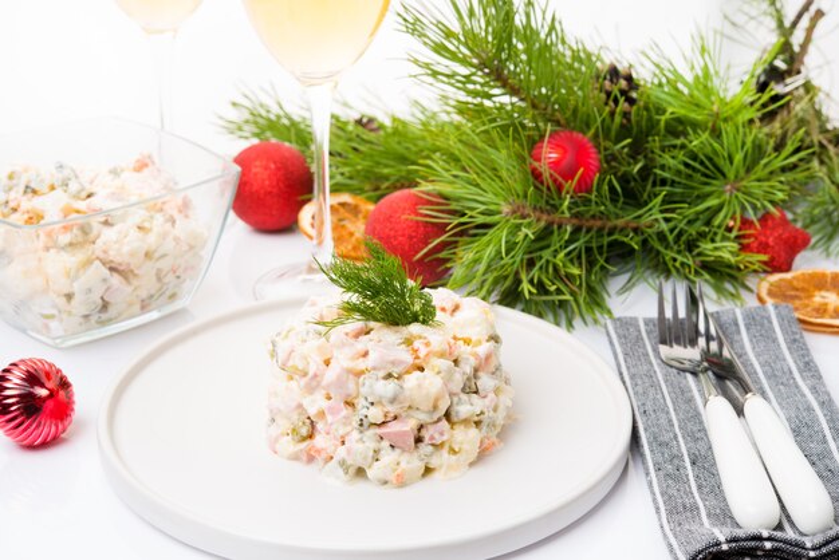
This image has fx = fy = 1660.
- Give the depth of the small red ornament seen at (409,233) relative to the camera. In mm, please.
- It's roughly 877 millimeters from the lens.
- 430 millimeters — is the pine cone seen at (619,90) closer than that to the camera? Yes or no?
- No
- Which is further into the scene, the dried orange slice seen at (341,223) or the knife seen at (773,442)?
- The dried orange slice sits farther back.
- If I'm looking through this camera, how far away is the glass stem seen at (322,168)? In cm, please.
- I'd estimate 87.9 centimeters.
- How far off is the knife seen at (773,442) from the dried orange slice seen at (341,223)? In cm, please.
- Approximately 34.1 centimeters.
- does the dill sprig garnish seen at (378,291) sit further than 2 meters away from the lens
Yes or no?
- No
